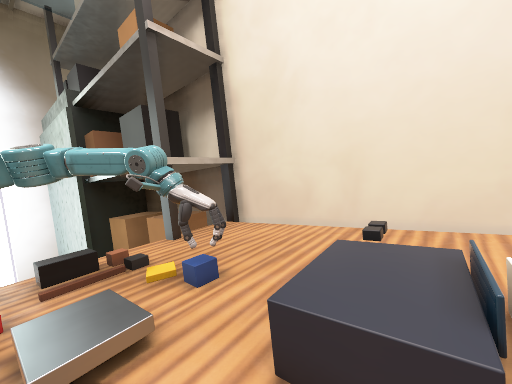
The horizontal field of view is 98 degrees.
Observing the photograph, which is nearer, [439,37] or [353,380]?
[353,380]

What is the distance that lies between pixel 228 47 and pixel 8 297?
1300mm

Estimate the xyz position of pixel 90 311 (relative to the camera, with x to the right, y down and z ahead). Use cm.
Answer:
(-26.0, 18.8, 35.0)

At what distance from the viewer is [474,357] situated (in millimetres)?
148

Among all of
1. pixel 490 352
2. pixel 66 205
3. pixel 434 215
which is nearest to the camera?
pixel 490 352

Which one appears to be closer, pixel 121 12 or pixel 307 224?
pixel 307 224

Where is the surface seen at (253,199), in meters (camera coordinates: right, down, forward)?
(-0.013, 0.040, 1.202)

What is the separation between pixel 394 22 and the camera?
743mm

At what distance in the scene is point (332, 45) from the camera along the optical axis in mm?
870

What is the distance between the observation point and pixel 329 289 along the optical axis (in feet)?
0.829

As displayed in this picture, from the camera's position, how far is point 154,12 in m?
1.392

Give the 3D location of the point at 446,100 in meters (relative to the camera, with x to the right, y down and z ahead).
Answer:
(0.586, -0.282, 0.686)

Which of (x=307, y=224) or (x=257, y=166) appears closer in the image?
(x=307, y=224)

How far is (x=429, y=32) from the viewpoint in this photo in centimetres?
69.2

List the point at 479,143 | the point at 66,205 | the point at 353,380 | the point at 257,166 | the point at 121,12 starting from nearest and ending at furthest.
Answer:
1. the point at 353,380
2. the point at 479,143
3. the point at 257,166
4. the point at 121,12
5. the point at 66,205

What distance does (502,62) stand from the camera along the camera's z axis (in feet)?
1.994

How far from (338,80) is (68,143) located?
1.753m

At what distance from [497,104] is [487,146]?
11.5 centimetres

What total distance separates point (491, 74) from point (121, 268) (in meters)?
1.173

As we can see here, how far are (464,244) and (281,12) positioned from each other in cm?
109.9

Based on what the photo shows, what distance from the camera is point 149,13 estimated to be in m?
0.922

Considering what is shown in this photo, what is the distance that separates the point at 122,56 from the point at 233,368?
1.325m

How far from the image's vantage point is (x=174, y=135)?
140.9cm
